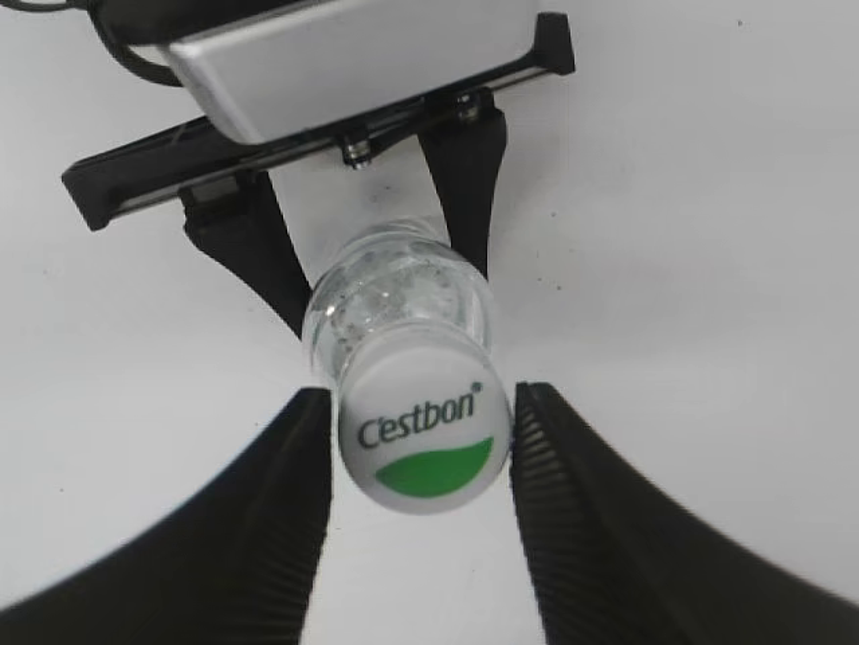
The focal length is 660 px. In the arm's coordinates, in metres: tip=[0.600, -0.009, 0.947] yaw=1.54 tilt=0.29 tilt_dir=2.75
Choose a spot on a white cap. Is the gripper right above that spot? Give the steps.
White cap: pixel (423, 441)
Spot straight below the gripper: (426, 435)
Offset right in the picture ≈ -0.001 m
Offset up in the picture ≈ 0.001 m
Picture right, in the arm's axes = (cos(yaw), sin(yaw)) = (cos(1.54), sin(1.54)) = (0.031, 1.000)
Picture up, in the arm's axes = (-sin(yaw), cos(yaw)) = (-1.000, 0.031)
Move = offset right × picture right + offset up × picture up = -0.001 × (0.031, 1.000) + 0.001 × (-1.000, 0.031) = (-0.001, -0.001) m
Goal = tip + move = (0.600, -0.009) + (-0.001, -0.001) = (0.599, -0.010) m
Distance to move = √((-0.001)² + (-0.001)²) = 0.001 m
Lined up (within 0.02 m)? 0.001 < 0.02, so yes
